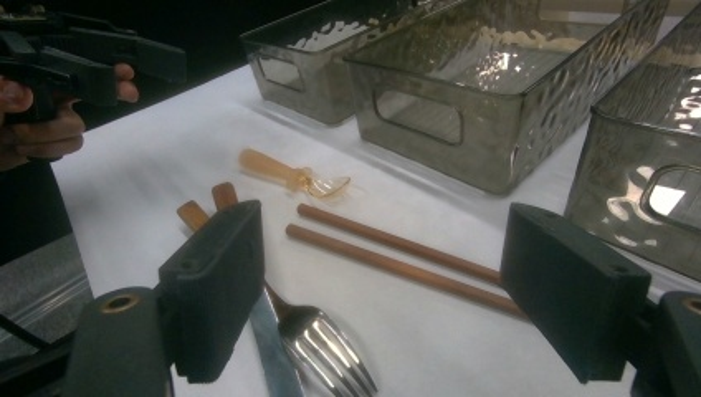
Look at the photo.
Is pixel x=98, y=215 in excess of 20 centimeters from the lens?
yes

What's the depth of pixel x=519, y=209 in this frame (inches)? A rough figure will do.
4 inches

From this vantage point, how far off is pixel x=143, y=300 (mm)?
62 millimeters

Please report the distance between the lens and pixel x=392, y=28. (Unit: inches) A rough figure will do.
14 inches

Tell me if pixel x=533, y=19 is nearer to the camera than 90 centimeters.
yes

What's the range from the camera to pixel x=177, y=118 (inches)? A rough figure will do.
18 inches

